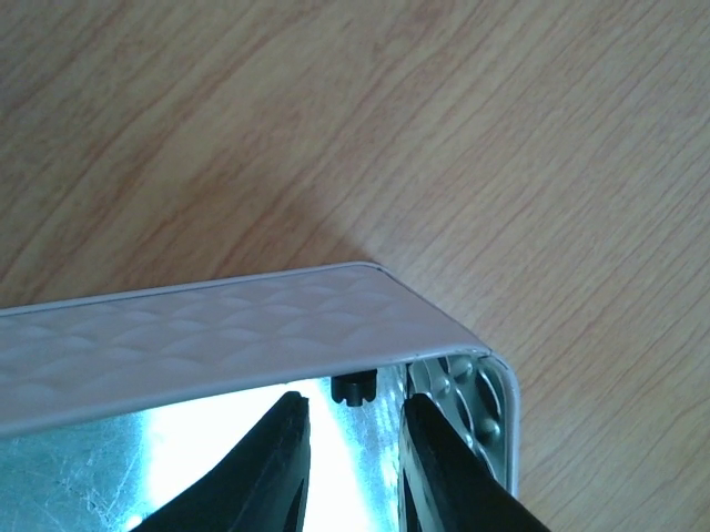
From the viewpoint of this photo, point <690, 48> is 128mm away.
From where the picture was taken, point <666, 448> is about 171mm away.
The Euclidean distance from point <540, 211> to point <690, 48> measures 67mm.
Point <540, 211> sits 125mm from the camera.
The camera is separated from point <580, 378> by 147mm.
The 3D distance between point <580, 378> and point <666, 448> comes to 63mm.
